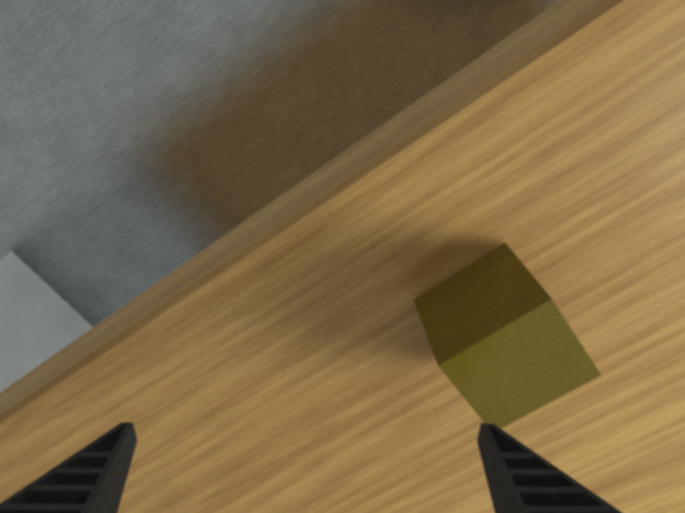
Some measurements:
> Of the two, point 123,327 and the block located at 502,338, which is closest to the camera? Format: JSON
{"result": "block located at 502,338"}
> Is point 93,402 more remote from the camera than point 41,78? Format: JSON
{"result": false}
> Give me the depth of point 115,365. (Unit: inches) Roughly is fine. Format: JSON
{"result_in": 7}
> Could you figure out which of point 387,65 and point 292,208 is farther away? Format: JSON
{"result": "point 387,65"}
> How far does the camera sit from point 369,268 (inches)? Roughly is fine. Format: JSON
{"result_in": 7}
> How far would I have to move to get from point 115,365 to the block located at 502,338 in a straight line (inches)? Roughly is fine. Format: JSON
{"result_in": 5}
